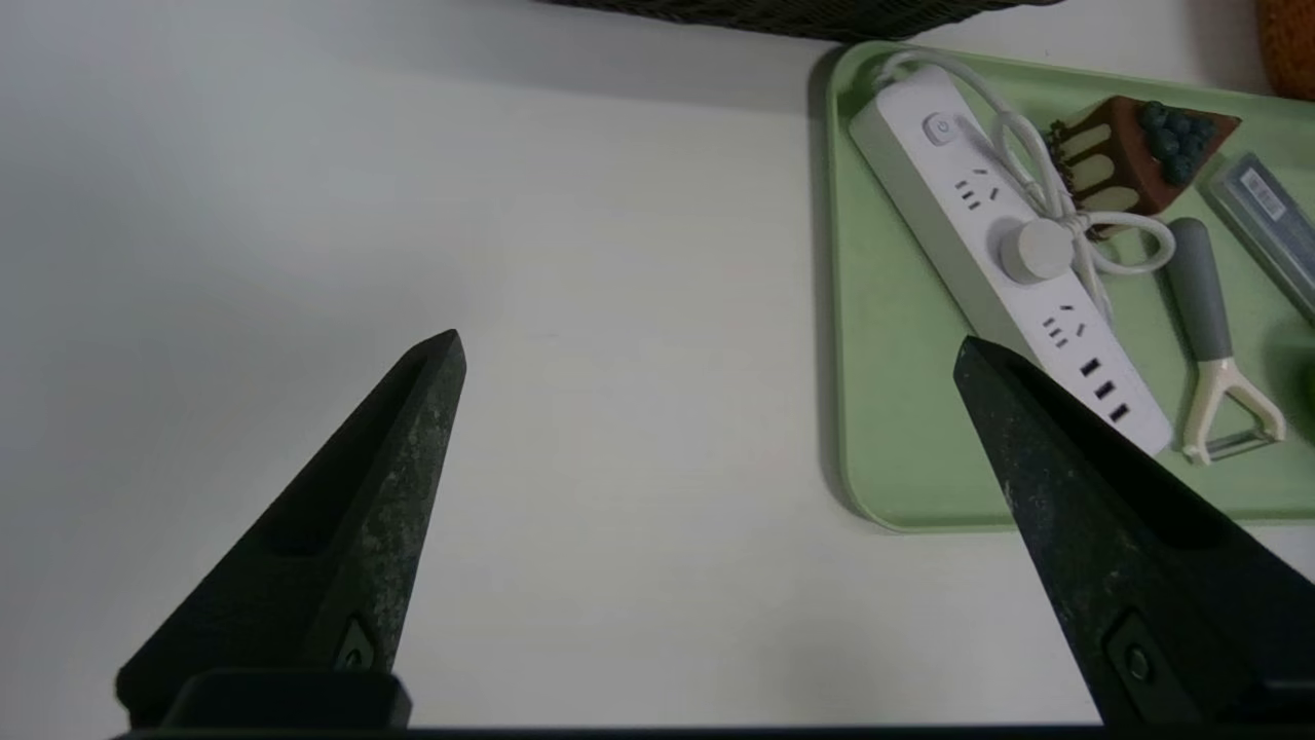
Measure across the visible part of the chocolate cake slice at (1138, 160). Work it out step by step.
True span ≈ 5.6 cm
Edges: (1130, 212), (1148, 102)
Span in pixels = √((1148 - 1130)² + (212 - 102)²) = 111 px
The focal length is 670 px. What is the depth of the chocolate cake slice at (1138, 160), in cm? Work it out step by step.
Distance = focal length · true span / span in pixels = 670 · 5.6 / 111 = 33.8 cm
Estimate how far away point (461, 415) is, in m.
0.30
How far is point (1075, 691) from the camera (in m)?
0.35
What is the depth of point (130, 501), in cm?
27.3
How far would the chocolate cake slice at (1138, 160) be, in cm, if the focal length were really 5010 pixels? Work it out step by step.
Distance = focal length · true span / span in pixels = 5010 · 5.6 / 111 = 252.8 cm
